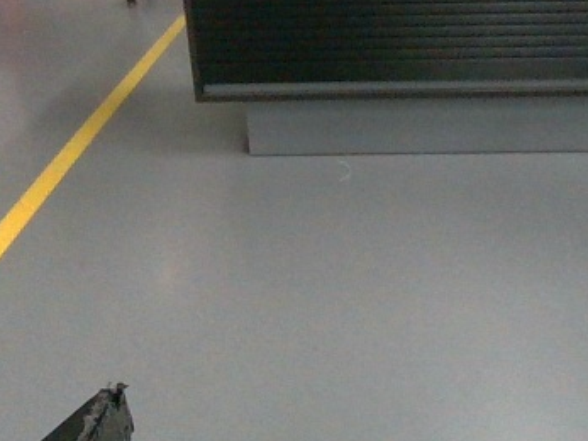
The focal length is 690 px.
Operator: Checking: how far is point x=282, y=61 from my camera right now?
(A) 2.21 metres
(B) 0.88 metres
(C) 1.39 metres
(D) 3.50 metres
Robot: (C) 1.39 metres
Operator: Tell me how far into the scene point x=499, y=38 sits, measured from the camera.
(A) 0.66 metres
(B) 1.90 metres
(C) 0.94 metres
(D) 1.34 metres
Robot: (D) 1.34 metres
Operator: How far is point x=478, y=19 from me, looking through this camera?
(A) 0.38 metres
(B) 0.71 metres
(C) 0.21 metres
(D) 1.32 metres
Robot: (D) 1.32 metres
